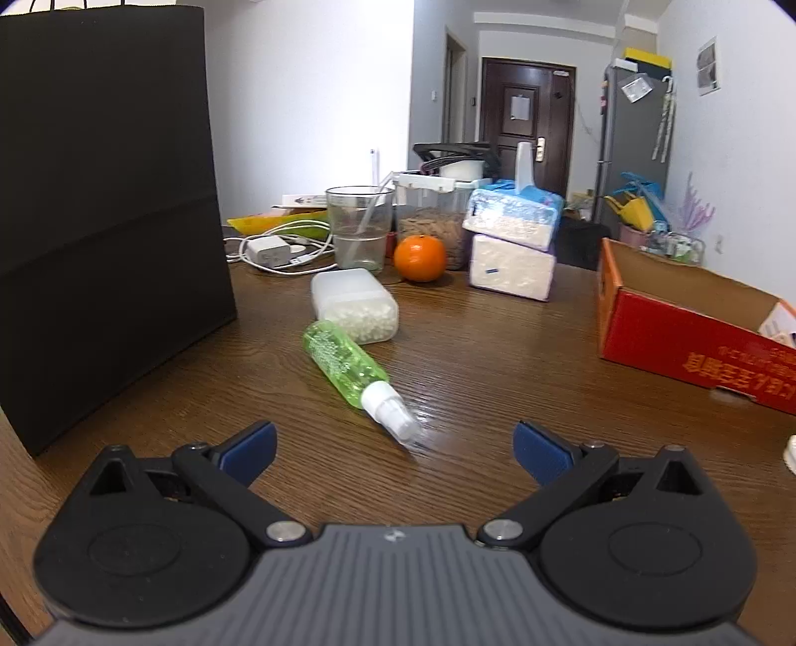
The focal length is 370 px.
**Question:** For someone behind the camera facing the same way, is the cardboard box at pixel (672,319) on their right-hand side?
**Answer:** yes

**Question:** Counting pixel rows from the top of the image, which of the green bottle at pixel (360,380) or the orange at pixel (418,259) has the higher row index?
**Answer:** the green bottle

